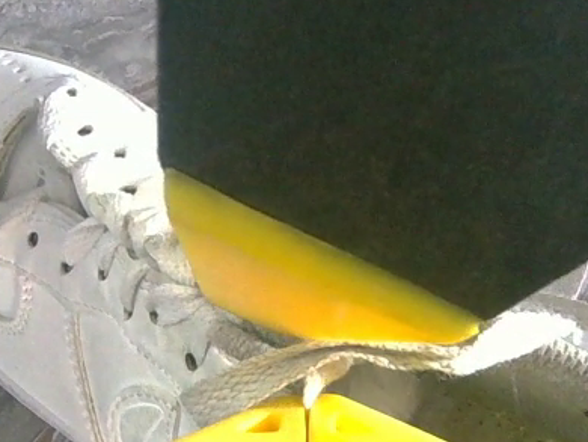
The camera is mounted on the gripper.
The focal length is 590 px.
What depth does the camera see the point at (x=260, y=341) at in centimeters? Format: JSON -> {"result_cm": 10.1}
Is the point at (x=145, y=358) farther from the camera than the point at (x=549, y=260), or is it the other way around? Format: JSON -> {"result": "point at (x=145, y=358)"}
which is deeper the point at (x=17, y=252) or the point at (x=168, y=58)
Format: JSON -> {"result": "point at (x=17, y=252)"}
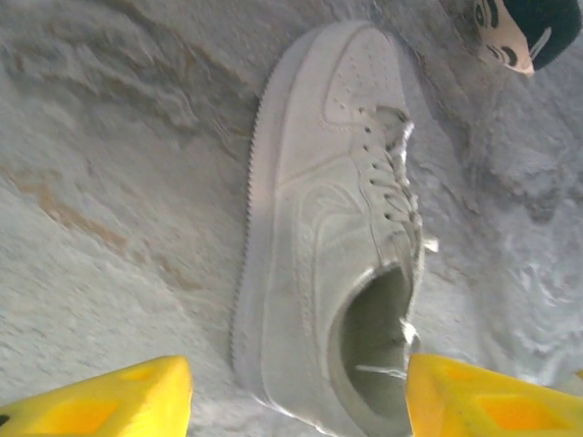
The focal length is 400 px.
What depth does the camera see the shoe at (x=318, y=235) at in centimeters? Format: JSON -> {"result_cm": 22.7}
Is the point at (x=305, y=9) farther from the camera than the point at (x=294, y=123), or is it the other way around? Format: JSON -> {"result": "point at (x=305, y=9)"}
which is deeper the point at (x=241, y=76) or the point at (x=29, y=9)
Format: JSON -> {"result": "point at (x=241, y=76)"}
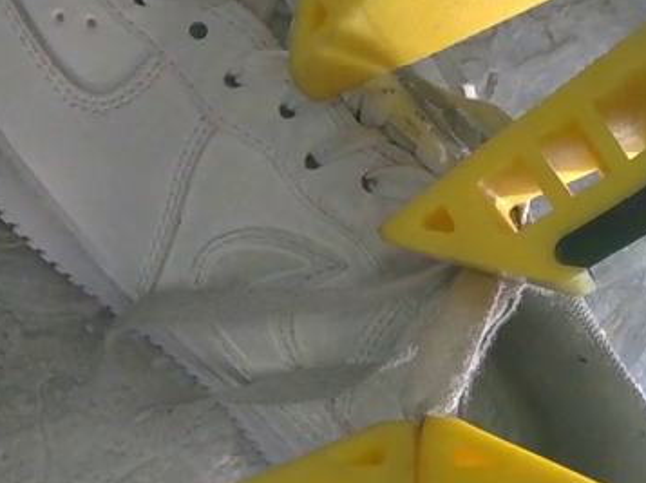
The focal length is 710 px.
What depth does the camera see the point at (x=19, y=113) at in centimeters? Format: JSON -> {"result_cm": 16.5}
Is the point at (x=569, y=359) farther from the camera than the point at (x=49, y=113), or is it the other way around? Format: JSON -> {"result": "point at (x=569, y=359)"}
which is deeper the point at (x=592, y=156) or the point at (x=482, y=71)
Format: JSON -> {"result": "point at (x=482, y=71)"}
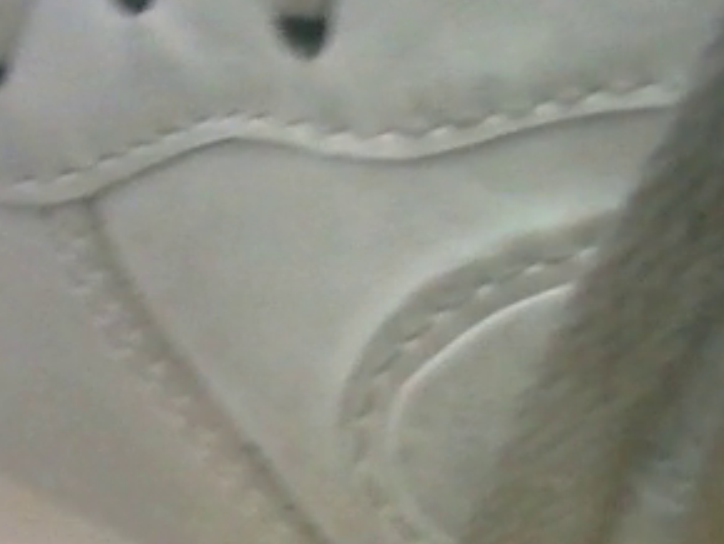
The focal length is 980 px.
What depth does the camera see the point at (x=106, y=240) at in centimeters? Format: JSON -> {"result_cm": 7.2}
which is deeper the point at (x=33, y=532) or the point at (x=245, y=283)
Format: JSON -> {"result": "point at (x=33, y=532)"}
